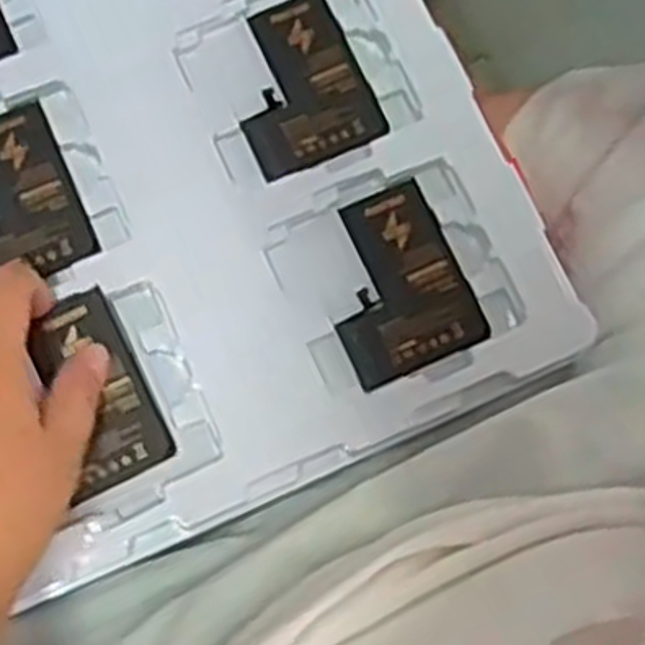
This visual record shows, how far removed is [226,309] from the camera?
0.48m

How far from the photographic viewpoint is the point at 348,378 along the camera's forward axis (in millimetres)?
479

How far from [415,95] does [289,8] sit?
0.07m

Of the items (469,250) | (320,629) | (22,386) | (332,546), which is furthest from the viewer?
(469,250)

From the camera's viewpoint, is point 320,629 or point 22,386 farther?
point 22,386

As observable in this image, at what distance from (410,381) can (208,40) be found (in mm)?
178

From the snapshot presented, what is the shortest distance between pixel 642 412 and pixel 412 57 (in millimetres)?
180

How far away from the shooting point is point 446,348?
48.5 centimetres

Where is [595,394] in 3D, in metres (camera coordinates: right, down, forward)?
(0.110, 0.029, 0.471)

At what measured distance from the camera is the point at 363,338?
1.584 feet

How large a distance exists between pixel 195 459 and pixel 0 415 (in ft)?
0.31

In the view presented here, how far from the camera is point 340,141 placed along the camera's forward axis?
498 millimetres

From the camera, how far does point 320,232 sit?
1.605 ft

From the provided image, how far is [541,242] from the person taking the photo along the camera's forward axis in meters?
0.49

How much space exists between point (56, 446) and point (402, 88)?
220 mm

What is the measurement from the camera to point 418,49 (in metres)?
0.50

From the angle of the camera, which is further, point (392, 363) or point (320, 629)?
point (392, 363)

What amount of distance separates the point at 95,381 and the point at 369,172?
0.495 feet

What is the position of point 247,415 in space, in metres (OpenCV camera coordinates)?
(-0.031, 0.038, 0.471)

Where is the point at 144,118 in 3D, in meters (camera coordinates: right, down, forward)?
(-0.078, -0.090, 0.490)

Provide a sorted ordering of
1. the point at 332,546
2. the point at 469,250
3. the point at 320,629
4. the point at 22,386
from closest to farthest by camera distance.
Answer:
the point at 320,629
the point at 22,386
the point at 332,546
the point at 469,250

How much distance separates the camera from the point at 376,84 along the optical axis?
50.5 centimetres
